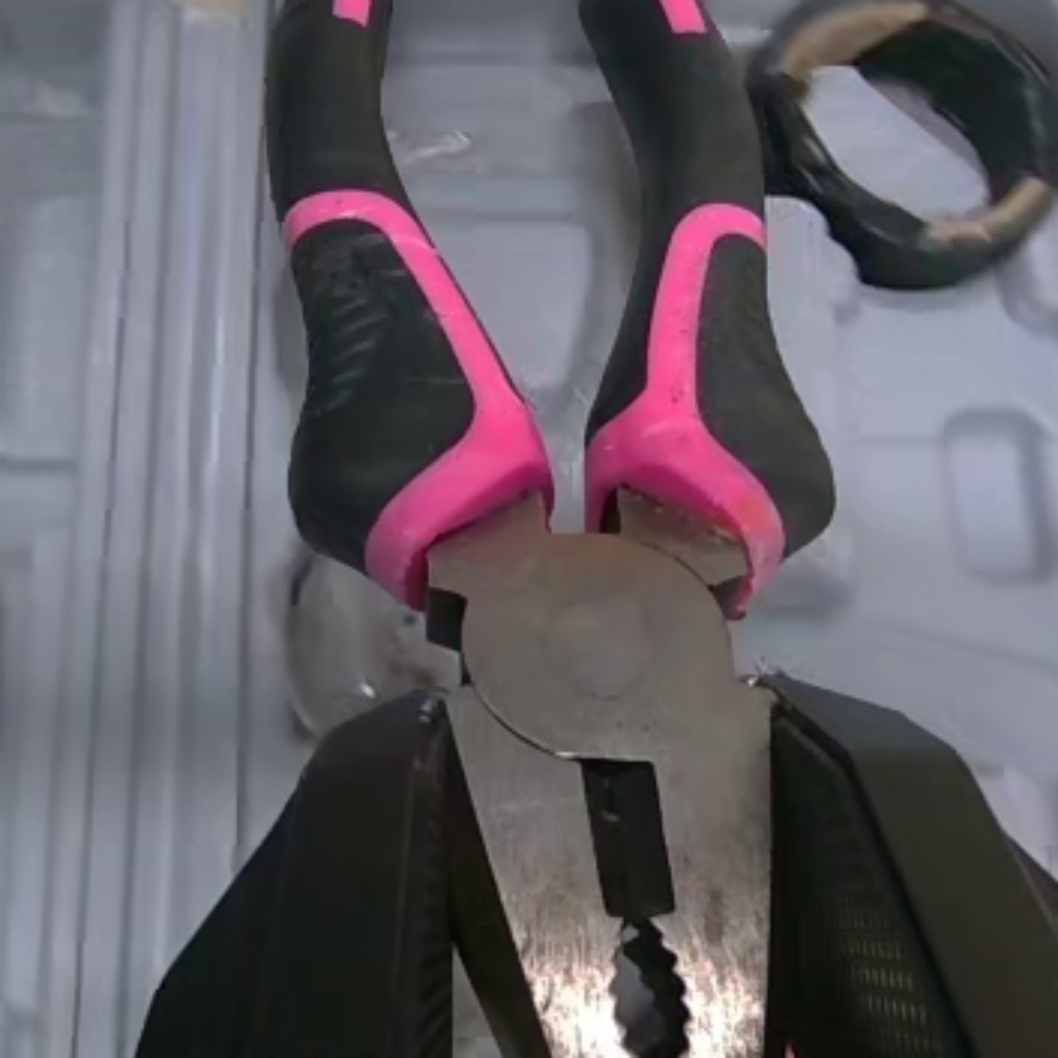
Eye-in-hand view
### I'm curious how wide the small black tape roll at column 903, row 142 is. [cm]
4.5 cm

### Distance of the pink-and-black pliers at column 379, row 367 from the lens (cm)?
10.5 cm

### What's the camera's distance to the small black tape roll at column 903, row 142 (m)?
0.168 m

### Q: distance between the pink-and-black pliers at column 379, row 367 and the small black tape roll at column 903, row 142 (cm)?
10.4 cm

